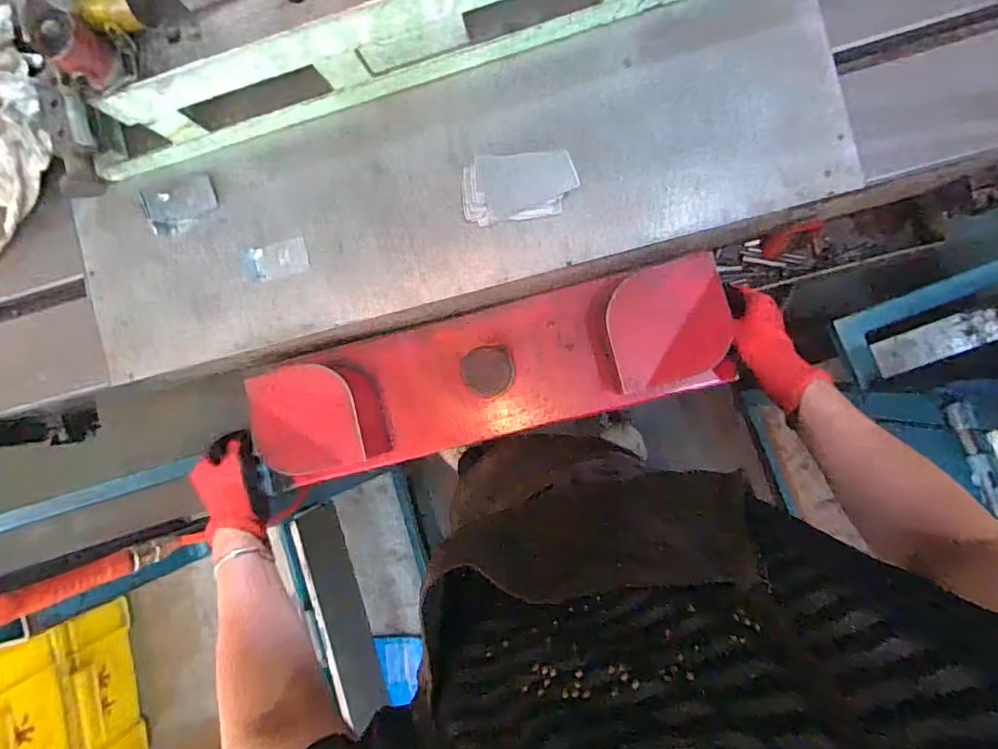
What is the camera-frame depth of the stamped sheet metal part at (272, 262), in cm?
60.8
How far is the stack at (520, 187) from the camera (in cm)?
55.1
